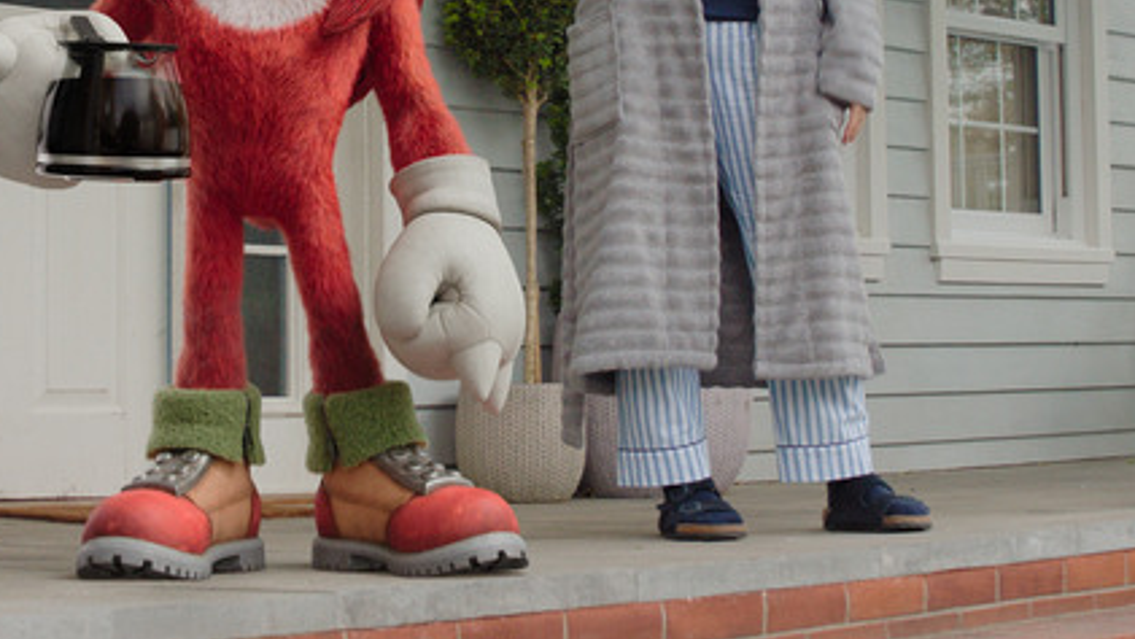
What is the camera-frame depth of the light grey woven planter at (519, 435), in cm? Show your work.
Edge pixels: (453, 446), (584, 447)
True size across the view ≈ 29.1 cm
Apparent size = sqrt((584 - 453)^2 + (447 - 446)^2) = 131 px
Focal length ≈ 2170 px
Distance from the camera = focal length * true size / apparent size = 2170 * 29.1 / 131 = 482.0 cm
